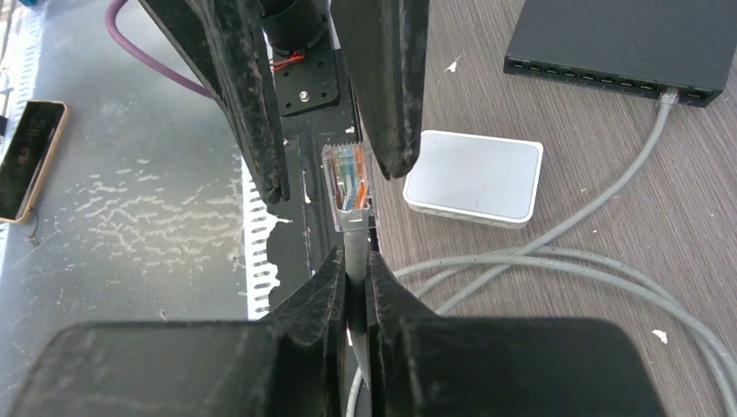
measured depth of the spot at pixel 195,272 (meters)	0.377
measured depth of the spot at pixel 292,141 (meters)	0.387
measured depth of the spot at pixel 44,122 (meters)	0.492
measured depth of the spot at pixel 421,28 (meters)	0.077
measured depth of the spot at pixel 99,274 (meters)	0.410
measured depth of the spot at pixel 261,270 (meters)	0.357
